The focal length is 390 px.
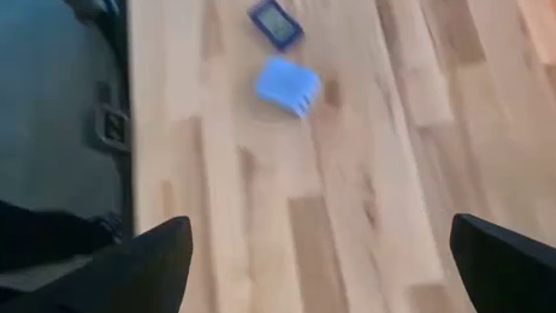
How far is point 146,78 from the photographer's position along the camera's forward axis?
503 mm

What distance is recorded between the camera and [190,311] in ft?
1.334

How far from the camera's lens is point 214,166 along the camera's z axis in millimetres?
439

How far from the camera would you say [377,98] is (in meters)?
0.396

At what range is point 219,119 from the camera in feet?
1.481

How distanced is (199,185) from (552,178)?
347mm

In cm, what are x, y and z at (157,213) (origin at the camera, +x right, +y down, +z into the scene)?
(-13.8, 6.6, 44.9)

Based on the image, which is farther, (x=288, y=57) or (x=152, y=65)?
(x=152, y=65)

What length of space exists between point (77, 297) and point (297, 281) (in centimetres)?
33.4

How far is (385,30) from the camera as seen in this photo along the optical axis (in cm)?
41.1

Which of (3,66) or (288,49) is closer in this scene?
(288,49)

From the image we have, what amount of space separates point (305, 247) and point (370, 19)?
0.252 meters

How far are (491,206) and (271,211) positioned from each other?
208mm

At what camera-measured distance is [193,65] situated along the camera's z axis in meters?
0.483

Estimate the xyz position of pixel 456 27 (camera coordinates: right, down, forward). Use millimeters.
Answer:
(181, -131, 386)

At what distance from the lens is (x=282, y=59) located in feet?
1.455

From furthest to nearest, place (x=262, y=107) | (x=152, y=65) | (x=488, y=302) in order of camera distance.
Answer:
(x=152, y=65) > (x=262, y=107) > (x=488, y=302)

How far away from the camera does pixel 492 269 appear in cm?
8.6

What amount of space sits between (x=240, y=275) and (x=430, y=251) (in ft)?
0.617

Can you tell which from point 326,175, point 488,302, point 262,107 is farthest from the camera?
point 262,107

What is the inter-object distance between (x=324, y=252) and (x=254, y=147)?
13.6 cm

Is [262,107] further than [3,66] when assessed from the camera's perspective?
No

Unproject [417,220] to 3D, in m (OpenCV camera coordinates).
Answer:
(0.129, 0.060, 0.354)
